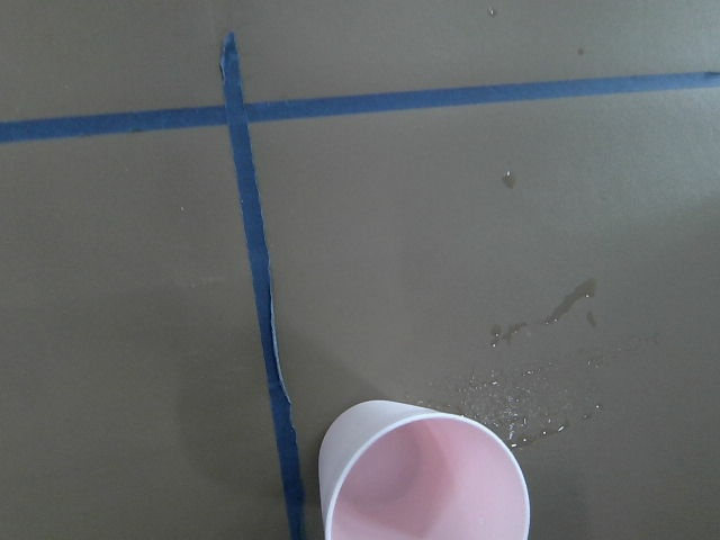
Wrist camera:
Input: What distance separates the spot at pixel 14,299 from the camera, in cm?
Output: It's about 23.5 centimetres away.
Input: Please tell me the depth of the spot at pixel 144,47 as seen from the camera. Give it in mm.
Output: The camera is 254 millimetres from the spot at pixel 144,47.
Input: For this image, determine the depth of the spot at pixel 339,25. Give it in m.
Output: Close to 0.277 metres.
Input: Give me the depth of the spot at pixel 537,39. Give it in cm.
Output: Looks like 30.4 centimetres.
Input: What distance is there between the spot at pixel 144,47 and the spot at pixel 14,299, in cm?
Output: My estimate is 13.3 centimetres.
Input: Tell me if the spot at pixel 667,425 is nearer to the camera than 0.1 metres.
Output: no
